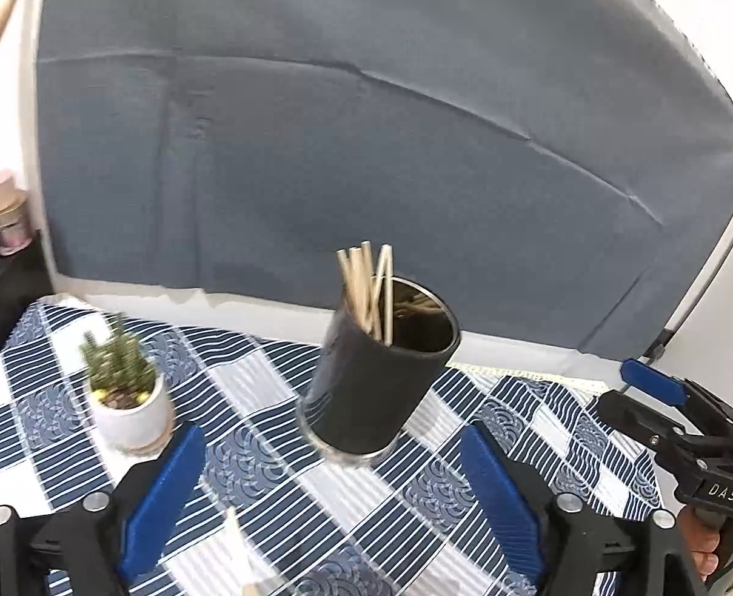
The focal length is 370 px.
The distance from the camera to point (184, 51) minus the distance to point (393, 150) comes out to -0.103 meters.
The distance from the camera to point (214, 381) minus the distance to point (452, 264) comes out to -0.126 meters.
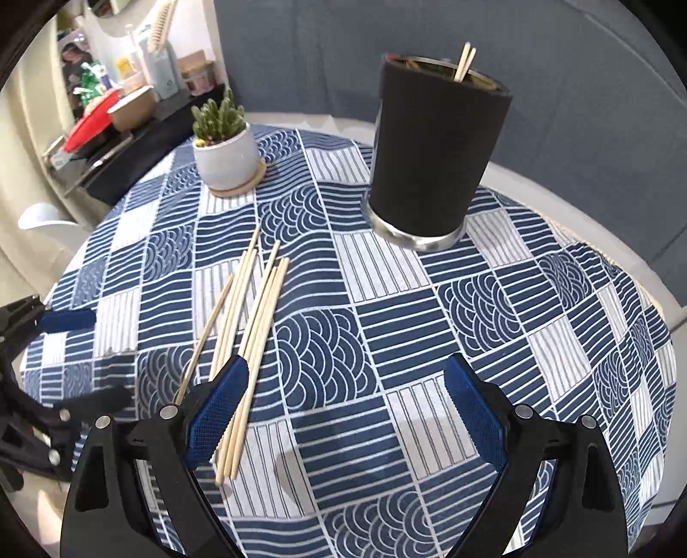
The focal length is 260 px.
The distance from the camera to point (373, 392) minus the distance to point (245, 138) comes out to -0.062 meters.
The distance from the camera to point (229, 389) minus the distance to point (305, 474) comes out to -0.061 meters.
